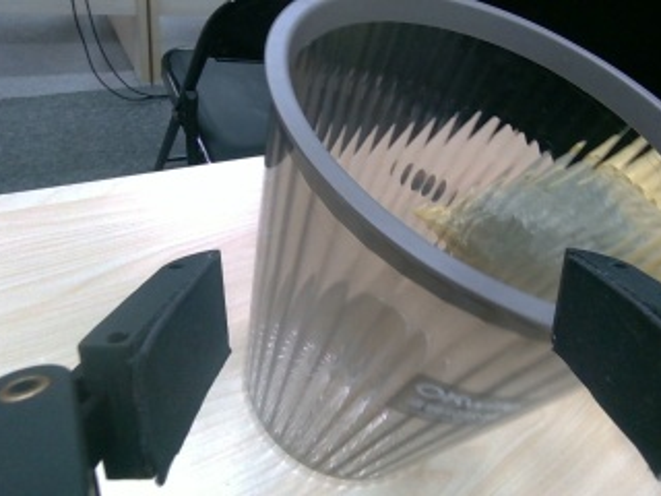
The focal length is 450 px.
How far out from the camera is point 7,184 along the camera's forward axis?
1155 millimetres

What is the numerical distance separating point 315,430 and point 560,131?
215mm

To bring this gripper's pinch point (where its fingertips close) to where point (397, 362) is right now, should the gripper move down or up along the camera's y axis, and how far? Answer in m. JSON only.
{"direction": "down", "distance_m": 0.033}

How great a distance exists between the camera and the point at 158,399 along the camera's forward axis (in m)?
0.071

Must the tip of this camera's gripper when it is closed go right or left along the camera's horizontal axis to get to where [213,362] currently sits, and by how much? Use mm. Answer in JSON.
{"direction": "left", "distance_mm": 38}

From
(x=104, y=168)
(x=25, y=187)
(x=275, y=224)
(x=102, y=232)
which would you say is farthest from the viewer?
(x=104, y=168)

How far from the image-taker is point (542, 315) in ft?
0.328

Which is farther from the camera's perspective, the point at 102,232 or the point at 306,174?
the point at 102,232

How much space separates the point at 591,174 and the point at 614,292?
18.2 cm

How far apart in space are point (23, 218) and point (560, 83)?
0.411 metres

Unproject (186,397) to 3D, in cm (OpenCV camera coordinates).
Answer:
(-2.6, 2.7, 8.1)

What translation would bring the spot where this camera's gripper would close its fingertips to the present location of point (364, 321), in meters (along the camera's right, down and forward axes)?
(-0.002, 0.017, 0.038)

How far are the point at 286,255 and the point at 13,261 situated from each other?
0.958 feet

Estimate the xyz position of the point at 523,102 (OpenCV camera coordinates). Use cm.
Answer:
(10.9, -8.2, 24.8)

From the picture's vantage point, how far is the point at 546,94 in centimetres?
24.2

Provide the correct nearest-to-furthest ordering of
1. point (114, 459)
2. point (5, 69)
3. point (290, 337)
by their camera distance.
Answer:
point (114, 459)
point (290, 337)
point (5, 69)

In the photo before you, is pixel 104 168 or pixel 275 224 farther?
pixel 104 168

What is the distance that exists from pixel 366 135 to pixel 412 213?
56 mm

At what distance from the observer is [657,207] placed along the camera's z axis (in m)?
0.204

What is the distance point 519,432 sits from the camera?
37.4 cm

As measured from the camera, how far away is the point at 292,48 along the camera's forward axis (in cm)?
17.3

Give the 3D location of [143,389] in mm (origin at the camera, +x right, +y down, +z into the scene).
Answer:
(-27, 21, 67)

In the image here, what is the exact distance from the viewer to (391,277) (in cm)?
12.8

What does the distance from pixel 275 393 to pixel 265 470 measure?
0.087 m

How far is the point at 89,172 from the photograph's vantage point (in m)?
1.243

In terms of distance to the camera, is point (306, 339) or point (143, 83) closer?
point (306, 339)

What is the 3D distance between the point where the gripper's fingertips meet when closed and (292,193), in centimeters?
5.1
